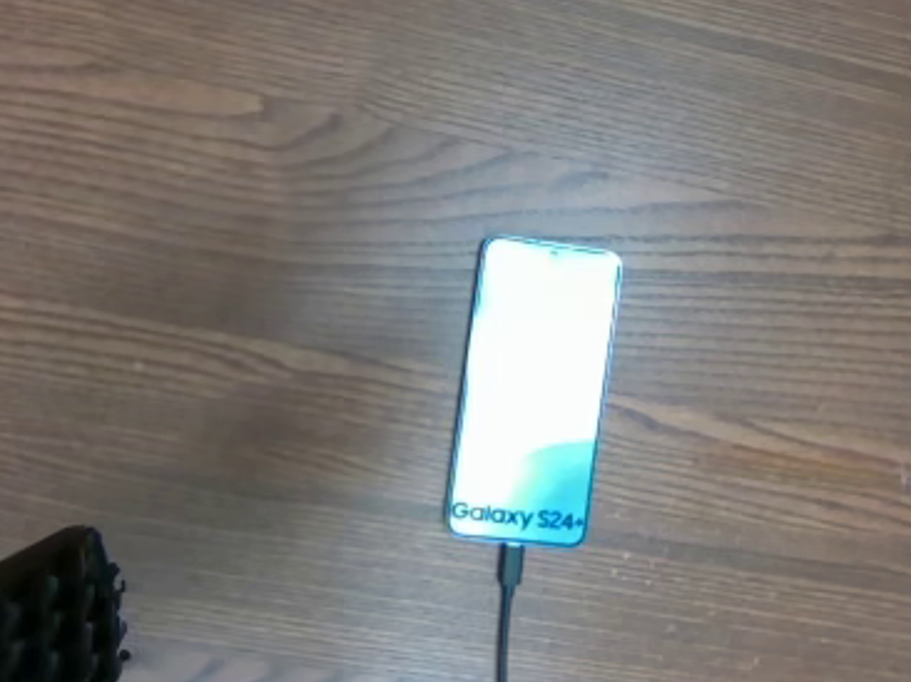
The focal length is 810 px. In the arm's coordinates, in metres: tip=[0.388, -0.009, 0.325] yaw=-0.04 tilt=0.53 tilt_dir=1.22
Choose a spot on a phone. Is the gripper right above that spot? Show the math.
Phone: pixel (538, 359)
Where the gripper would land: (386, 382)
Error right in the picture ≈ 0.079 m
Error up in the picture ≈ 0.013 m
Picture right, in the arm's axes = (cos(yaw), sin(yaw)) = (cos(-0.04), sin(-0.04)) = (0.999, -0.040)
Picture up, in the arm's axes = (-sin(yaw), cos(yaw)) = (0.040, 0.999)
Move = error right · picture right + error up · picture up = 0.079 · (0.999, -0.040) + 0.013 · (0.040, 0.999) = (0.079, 0.010) m
Goal = tip + move = (0.388, -0.009) + (0.079, 0.010) = (0.467, 0.001) m
Distance to move = √(0.079² + 0.010²) = 0.080 m
Lined up (within 0.02 m)? 0.080 ≥ 0.02, so no
